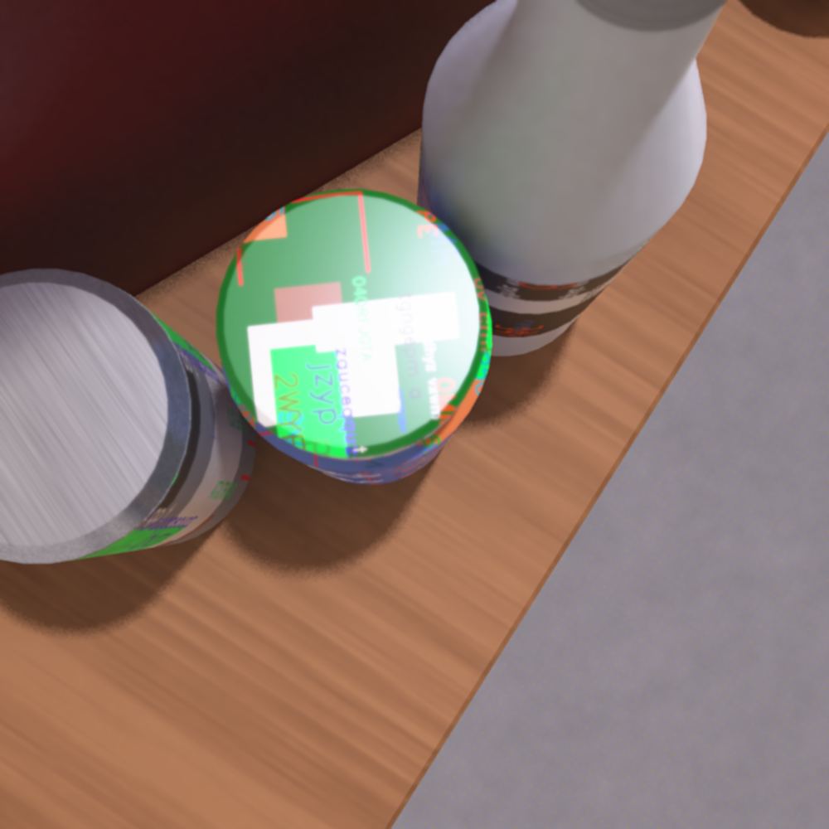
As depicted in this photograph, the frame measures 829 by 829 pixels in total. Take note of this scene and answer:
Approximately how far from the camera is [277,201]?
354 mm

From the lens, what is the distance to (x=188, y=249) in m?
0.349

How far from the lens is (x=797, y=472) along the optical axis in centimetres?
117.9

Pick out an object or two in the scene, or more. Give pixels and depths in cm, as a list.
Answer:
- can (108,424): 23.6 cm

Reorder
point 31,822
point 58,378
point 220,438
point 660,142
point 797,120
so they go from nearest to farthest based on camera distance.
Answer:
1. point 660,142
2. point 58,378
3. point 220,438
4. point 31,822
5. point 797,120

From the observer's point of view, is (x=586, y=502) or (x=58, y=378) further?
(x=586, y=502)

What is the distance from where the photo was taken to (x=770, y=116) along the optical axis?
371 millimetres

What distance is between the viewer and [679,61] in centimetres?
16.6

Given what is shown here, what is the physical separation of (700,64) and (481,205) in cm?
19.3

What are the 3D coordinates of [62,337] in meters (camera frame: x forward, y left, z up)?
(0.237, 0.078, 0.017)

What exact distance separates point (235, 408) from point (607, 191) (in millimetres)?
148

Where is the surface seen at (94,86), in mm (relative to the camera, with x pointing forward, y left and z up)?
(222, 66, 68)

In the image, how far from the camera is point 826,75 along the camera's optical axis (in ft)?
1.221

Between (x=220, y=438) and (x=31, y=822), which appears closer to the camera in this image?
(x=220, y=438)

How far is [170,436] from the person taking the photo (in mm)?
237

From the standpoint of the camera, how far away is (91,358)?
0.237m

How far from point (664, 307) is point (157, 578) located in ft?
0.628

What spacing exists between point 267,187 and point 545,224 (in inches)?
5.78
